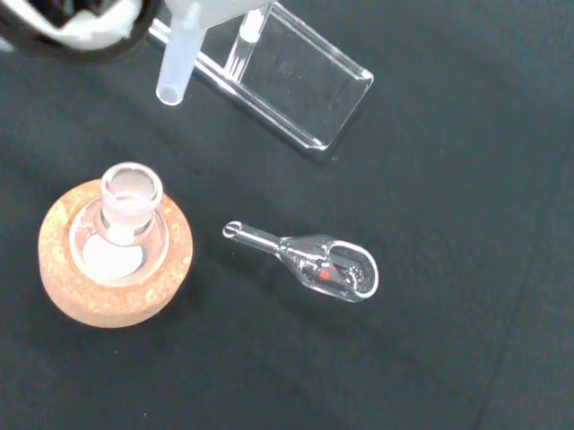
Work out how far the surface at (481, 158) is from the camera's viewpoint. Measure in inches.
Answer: Approximately 18.6 in.
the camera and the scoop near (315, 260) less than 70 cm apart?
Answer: Yep.
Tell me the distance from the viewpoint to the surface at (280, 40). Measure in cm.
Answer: Approximately 44.2 cm.
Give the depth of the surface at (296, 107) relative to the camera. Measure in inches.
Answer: Approximately 16.5 in.
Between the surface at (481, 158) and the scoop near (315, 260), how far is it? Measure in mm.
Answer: Approximately 203 mm.
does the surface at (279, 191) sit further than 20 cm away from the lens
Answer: Yep.
